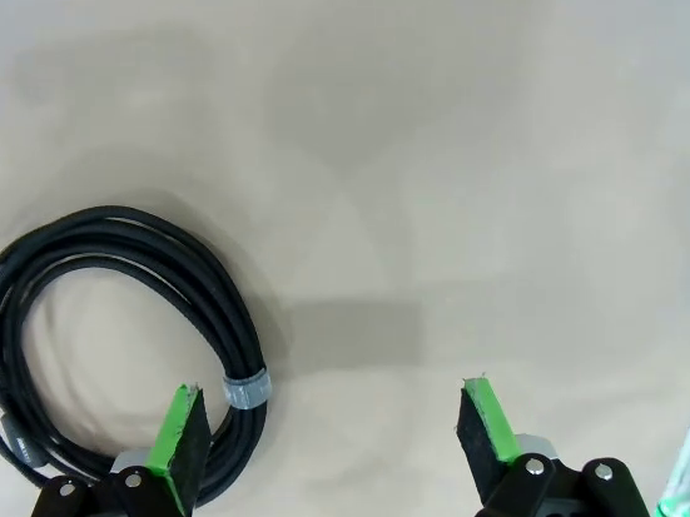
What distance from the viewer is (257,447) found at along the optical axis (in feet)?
0.597

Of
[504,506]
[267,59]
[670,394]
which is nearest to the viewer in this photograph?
[504,506]

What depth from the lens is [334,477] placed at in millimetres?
189

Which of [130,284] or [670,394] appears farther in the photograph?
[670,394]

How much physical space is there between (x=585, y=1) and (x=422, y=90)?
0.269ft

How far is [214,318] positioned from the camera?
6.04 inches

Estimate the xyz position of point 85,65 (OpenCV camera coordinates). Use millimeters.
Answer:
(-95, -72, 138)

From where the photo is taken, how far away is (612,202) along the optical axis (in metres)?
0.165

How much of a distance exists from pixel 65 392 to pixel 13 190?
9.1 cm

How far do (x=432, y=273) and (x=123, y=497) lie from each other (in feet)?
0.415

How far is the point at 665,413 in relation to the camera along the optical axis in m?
0.199

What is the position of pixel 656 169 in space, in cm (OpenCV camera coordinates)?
(13.5, -4.0, 16.2)

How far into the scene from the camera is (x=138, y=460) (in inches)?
3.81

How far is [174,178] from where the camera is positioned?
151mm

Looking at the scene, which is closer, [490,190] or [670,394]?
[490,190]

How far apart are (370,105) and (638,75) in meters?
0.116

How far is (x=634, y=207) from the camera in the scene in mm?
166
